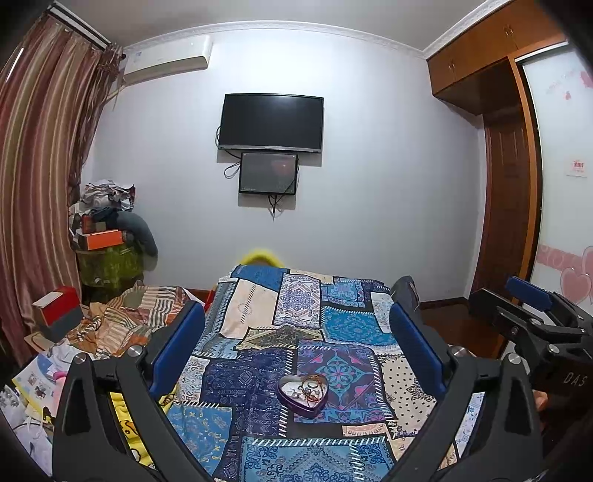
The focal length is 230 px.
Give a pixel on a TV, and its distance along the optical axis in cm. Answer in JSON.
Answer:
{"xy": [270, 122], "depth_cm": 144.7}

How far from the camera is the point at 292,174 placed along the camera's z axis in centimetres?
152.3

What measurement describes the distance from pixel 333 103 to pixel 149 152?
1514 mm

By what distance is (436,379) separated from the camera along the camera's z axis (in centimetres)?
6.9

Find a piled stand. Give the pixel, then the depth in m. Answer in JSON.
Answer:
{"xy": [107, 252], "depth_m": 1.119}

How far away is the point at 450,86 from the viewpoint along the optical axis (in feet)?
4.137

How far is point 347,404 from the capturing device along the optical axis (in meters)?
0.360

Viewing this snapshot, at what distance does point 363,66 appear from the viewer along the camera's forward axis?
57.52 inches

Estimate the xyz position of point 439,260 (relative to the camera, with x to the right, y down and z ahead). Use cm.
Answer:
(133.1, 20.1, 182.9)

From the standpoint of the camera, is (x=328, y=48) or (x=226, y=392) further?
(x=328, y=48)

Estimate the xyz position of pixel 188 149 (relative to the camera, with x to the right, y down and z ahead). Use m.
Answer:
(-0.834, -0.678, 1.499)

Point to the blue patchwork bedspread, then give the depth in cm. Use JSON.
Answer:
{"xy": [267, 319], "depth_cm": 76.4}

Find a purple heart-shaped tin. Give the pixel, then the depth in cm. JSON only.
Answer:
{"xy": [303, 393], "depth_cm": 36.1}

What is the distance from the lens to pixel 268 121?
1.444 meters

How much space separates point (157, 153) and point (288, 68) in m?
1.243

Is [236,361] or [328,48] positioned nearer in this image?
[236,361]

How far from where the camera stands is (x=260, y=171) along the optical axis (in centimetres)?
150.1

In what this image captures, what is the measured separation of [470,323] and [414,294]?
763mm

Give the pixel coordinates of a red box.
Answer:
(59,307)

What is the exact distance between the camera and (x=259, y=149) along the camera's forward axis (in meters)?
1.486

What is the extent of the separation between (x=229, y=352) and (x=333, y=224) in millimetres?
1319

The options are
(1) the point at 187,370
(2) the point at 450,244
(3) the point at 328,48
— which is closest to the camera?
(1) the point at 187,370
